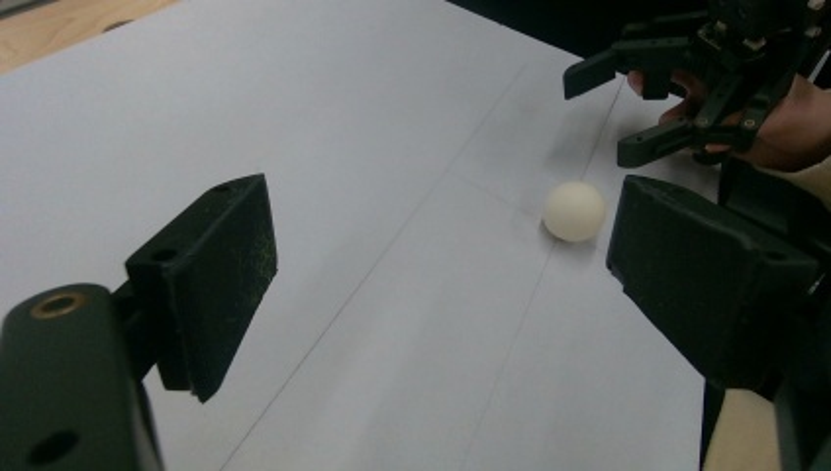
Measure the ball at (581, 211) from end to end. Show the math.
True size ~ 4.0 cm
Edge pixels: (541, 211), (606, 211)
Size in the image = 606 - 541 = 65 px
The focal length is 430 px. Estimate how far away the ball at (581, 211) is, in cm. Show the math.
Distance from the camera = focal length * true size / size in the image = 430 * 4.0 / 65 = 26.5 cm
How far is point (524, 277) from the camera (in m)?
0.270
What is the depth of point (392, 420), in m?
0.204
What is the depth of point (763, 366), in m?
0.073
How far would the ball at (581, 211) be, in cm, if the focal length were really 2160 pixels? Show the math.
Distance from the camera = focal length * true size / size in the image = 2160 * 4.0 / 65 = 132.9 cm
